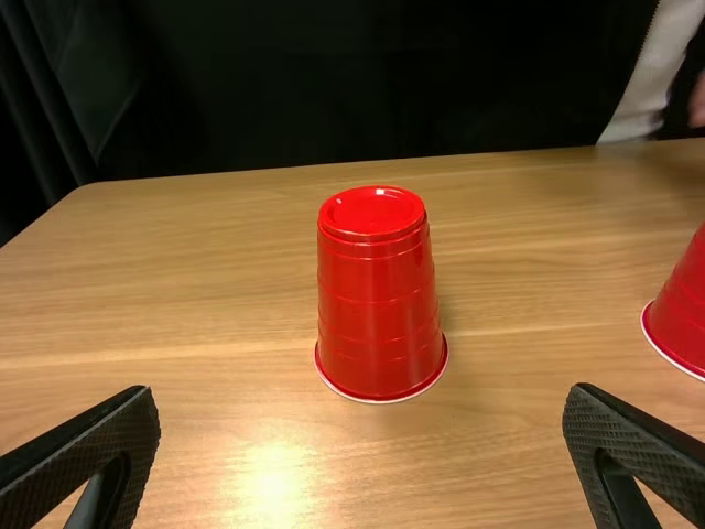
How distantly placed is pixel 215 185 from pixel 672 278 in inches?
20.06

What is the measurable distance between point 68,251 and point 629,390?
1.725 ft

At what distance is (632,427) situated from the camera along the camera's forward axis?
0.218ft

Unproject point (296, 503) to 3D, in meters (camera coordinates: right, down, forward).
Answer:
(-0.031, 0.126, 0.224)

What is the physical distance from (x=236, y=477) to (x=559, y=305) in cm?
26.0

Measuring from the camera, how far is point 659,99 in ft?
1.946

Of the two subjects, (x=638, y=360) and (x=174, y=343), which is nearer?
(x=638, y=360)

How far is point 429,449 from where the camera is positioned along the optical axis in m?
0.244

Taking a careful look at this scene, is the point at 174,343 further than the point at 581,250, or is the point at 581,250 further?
the point at 581,250

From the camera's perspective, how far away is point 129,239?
1.548 feet

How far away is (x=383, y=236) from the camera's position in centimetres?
22.7

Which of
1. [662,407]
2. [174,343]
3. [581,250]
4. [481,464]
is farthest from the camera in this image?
[581,250]

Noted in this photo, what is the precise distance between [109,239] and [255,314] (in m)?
0.237

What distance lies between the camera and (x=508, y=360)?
0.962 feet

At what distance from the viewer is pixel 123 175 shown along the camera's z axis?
699 mm

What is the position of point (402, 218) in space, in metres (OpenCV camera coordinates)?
(0.025, -0.024, 0.237)

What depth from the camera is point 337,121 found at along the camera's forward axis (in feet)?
2.092

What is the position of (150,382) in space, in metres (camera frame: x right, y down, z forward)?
(-0.144, 0.084, 0.299)

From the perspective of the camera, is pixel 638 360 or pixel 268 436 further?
pixel 638 360

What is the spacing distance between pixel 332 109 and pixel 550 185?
0.319 meters

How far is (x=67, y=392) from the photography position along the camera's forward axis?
0.975ft

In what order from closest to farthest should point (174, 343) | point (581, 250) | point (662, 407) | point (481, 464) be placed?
1. point (481, 464)
2. point (662, 407)
3. point (174, 343)
4. point (581, 250)
